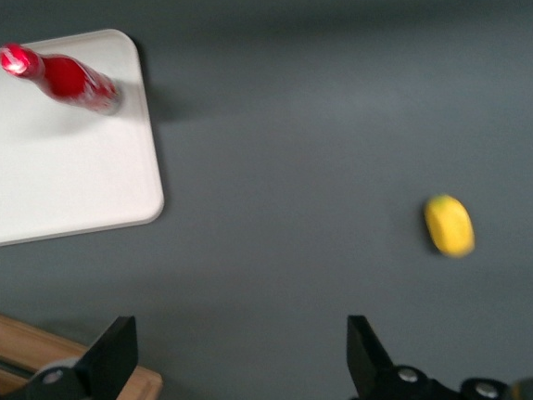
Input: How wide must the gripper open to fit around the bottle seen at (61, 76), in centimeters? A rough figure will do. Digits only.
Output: 5
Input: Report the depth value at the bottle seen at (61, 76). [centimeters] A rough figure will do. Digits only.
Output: 37
